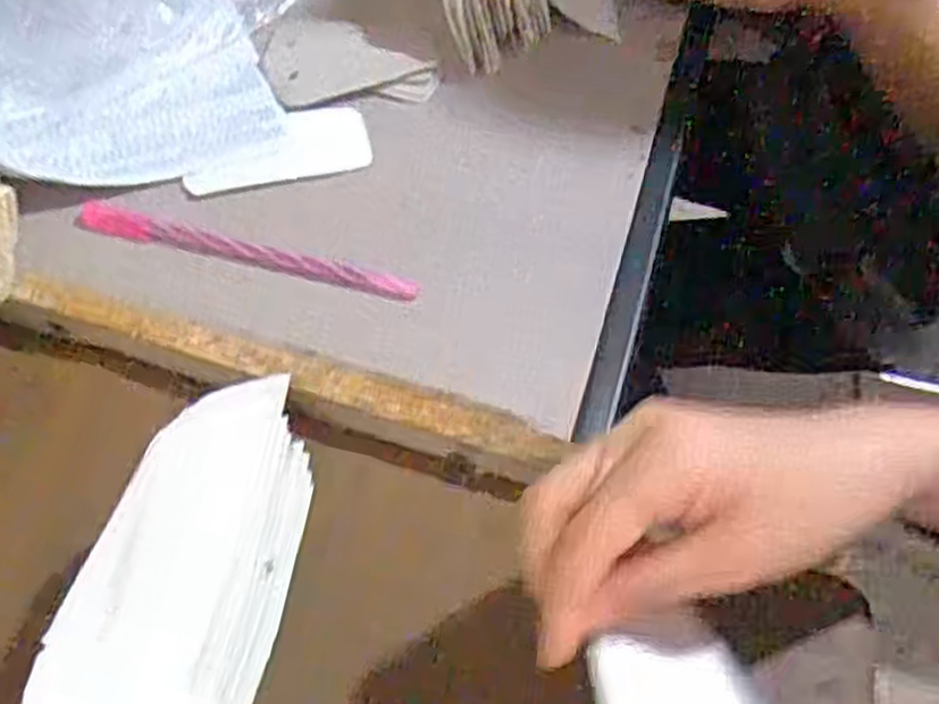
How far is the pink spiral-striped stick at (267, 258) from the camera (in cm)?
44.5
